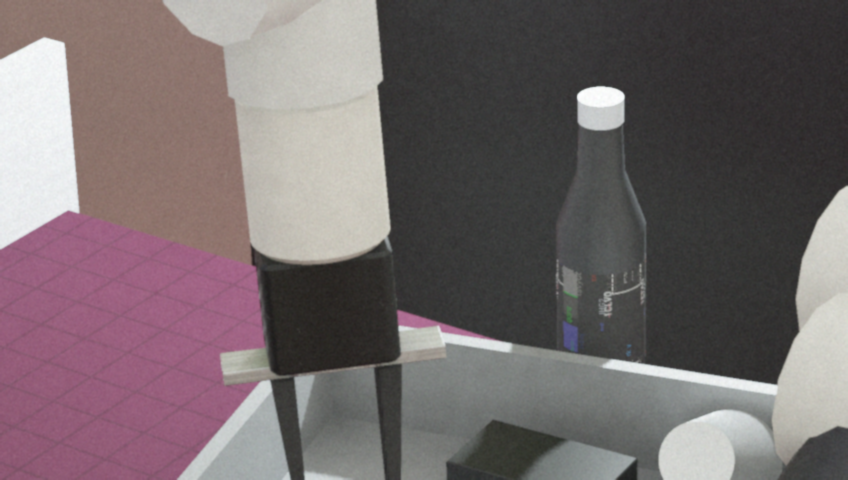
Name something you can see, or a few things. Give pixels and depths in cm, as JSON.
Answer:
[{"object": "bottle", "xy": [601, 242], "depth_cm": 202.1}]

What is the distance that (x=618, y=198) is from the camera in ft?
6.627

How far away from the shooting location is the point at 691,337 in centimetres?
241.4

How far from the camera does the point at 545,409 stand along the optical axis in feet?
6.669

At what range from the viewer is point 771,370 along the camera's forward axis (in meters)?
2.380

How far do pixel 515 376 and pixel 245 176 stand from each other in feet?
2.704

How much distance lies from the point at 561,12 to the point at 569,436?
1.468ft

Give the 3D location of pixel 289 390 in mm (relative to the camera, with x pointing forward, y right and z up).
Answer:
(1254, -55, -62)

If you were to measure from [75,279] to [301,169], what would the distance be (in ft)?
3.660

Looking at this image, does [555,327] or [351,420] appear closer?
[351,420]

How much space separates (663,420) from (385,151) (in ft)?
1.923

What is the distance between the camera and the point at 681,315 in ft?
7.909

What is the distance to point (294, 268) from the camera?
1224 mm

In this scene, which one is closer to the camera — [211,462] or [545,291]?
[211,462]

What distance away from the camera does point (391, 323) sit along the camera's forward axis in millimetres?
1238

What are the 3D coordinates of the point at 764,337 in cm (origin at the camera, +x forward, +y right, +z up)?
(237.1, 26.4, -7.6)

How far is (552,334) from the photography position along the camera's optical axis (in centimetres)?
249.7

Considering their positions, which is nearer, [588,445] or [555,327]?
[588,445]
